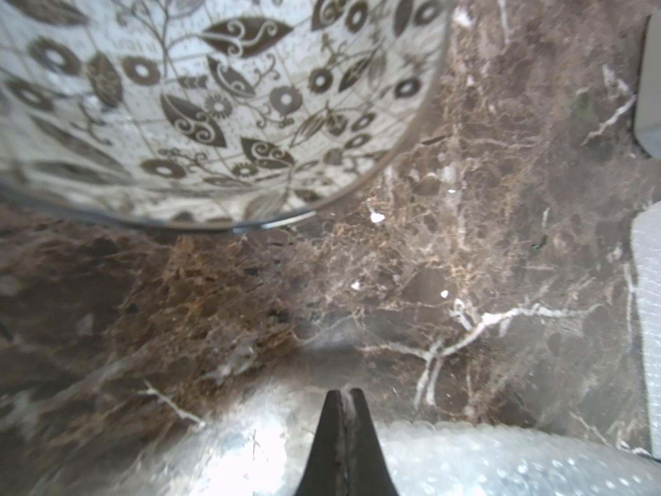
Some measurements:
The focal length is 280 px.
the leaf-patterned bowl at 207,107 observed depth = 92 millimetres
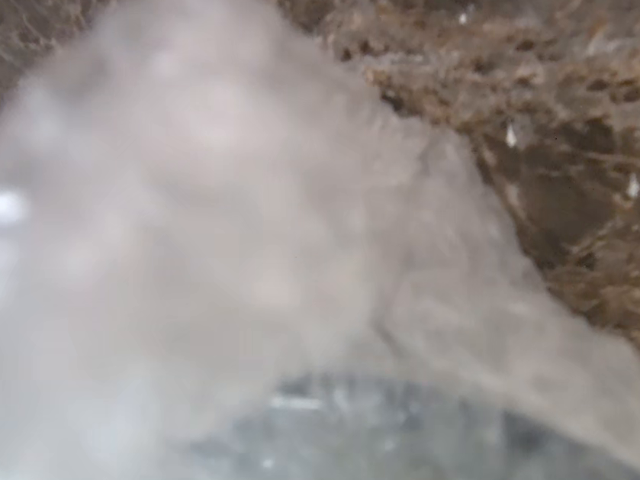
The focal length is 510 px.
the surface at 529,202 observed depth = 90 millimetres
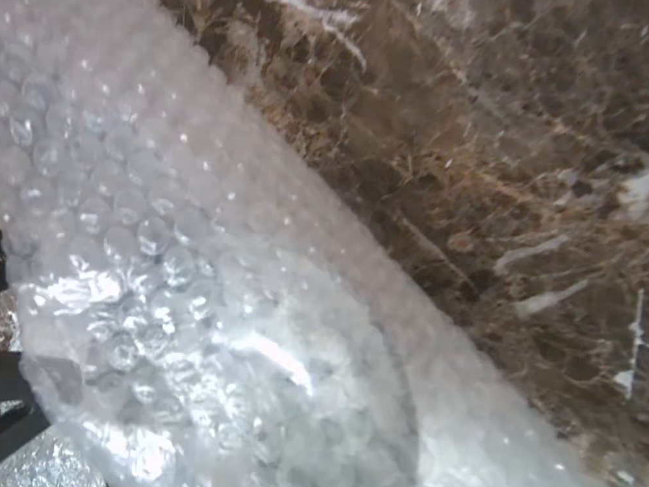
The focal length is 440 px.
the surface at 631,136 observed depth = 174 millimetres
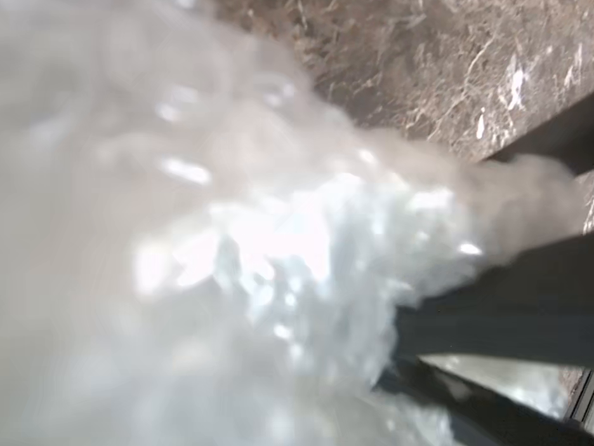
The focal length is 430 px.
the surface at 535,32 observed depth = 239 millimetres
